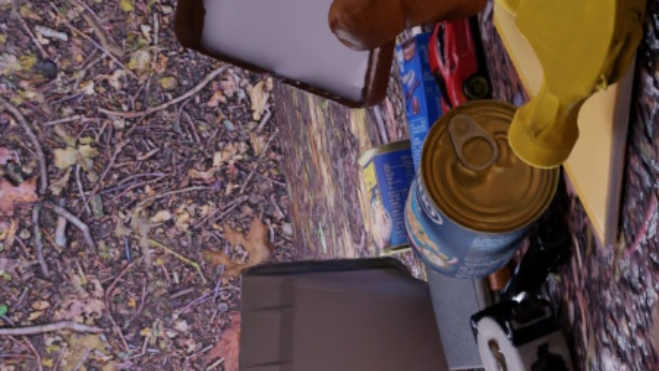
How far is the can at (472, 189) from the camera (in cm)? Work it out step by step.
Endpoints: (479, 100), (479, 279)
Real size ≈ 10.2 cm
Apparent size = 279 - 100 = 179 px
Focal length ≈ 1340 px
Distance from the camera = focal length * real size / apparent size = 1340 * 10.2 / 179 = 76.4 cm
